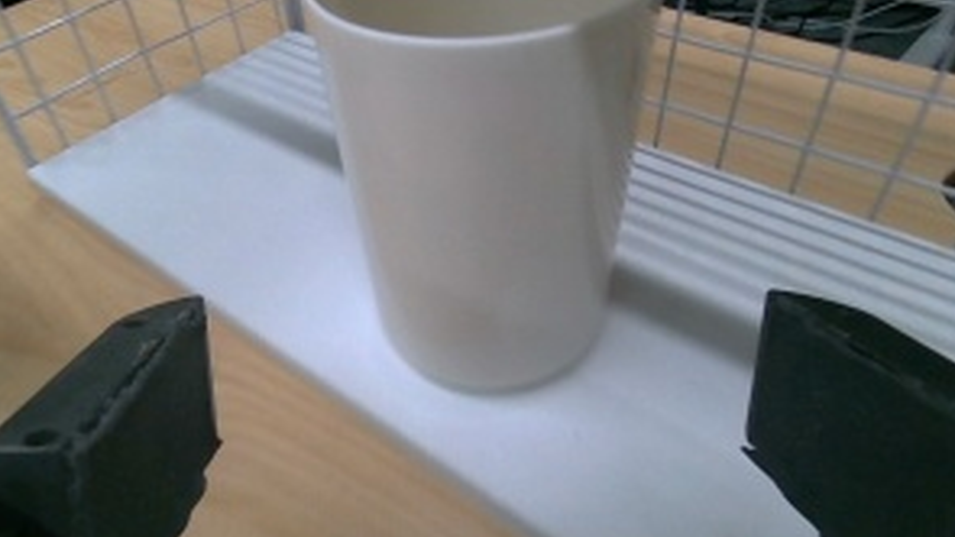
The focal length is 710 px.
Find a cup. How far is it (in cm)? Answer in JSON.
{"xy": [483, 1], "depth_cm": 17.3}
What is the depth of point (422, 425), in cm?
18.5
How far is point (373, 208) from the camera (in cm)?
15.8
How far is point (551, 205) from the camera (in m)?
0.146
